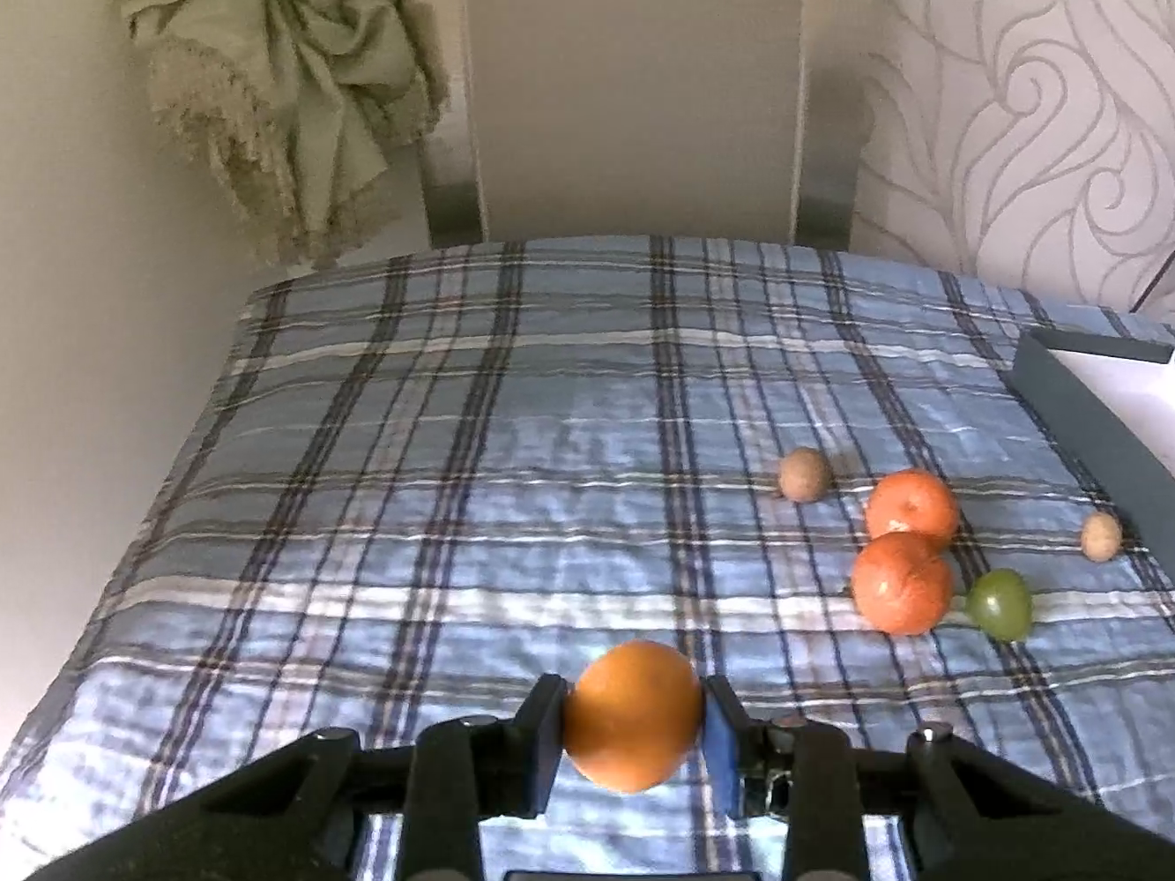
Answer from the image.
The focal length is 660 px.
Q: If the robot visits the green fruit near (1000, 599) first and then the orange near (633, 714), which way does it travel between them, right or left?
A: Left
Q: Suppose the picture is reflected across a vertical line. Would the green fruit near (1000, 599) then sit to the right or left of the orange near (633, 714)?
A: Left
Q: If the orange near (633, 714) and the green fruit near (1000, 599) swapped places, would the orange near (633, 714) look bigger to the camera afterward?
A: No
